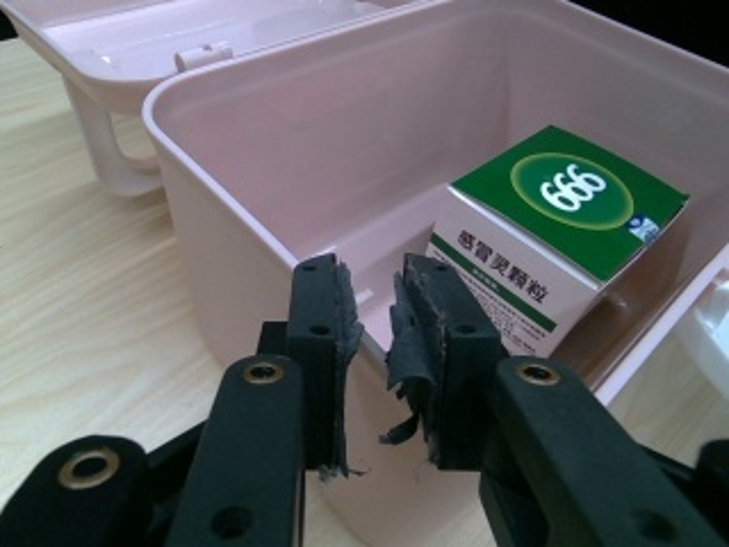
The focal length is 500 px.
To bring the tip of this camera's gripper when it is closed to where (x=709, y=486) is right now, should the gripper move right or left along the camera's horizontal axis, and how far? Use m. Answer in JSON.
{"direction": "right", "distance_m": 0.038}

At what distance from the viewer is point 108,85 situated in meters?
0.18

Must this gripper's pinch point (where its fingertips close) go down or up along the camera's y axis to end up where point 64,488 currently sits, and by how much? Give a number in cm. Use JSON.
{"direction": "down", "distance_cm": 1.6}

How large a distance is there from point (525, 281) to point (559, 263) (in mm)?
19

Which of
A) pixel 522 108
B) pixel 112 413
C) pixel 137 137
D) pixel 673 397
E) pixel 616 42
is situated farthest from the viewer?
pixel 137 137

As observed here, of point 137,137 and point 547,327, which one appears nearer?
point 547,327

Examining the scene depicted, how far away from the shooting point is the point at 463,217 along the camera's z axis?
0.739 feet

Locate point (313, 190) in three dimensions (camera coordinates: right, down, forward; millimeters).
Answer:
(-27, -43, 253)

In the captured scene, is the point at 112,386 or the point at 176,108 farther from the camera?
the point at 112,386

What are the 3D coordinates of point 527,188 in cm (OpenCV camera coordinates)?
(7.2, -3.8, 22.8)

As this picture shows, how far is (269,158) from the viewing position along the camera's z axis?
217mm

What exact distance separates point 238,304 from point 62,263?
0.515ft

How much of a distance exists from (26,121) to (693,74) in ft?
1.32

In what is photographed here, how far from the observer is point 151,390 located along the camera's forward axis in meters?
0.22

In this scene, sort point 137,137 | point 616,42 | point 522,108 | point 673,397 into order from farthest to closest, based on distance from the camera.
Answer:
point 137,137
point 522,108
point 673,397
point 616,42

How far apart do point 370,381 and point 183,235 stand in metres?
0.11

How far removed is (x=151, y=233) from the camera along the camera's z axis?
28.5 cm

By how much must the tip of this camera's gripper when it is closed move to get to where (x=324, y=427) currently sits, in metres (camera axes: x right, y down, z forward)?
(-0.008, 0.017, -0.036)

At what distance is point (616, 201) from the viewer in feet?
0.74

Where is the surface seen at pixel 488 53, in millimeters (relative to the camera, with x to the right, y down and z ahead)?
(67, -120, 274)

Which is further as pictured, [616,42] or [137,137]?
[137,137]

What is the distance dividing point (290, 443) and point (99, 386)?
203 millimetres

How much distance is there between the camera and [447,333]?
78 mm

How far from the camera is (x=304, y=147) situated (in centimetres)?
22.9

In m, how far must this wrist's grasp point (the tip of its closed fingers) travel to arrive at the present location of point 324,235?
0.17

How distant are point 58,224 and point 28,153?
3.03 inches

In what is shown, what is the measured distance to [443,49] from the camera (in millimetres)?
255
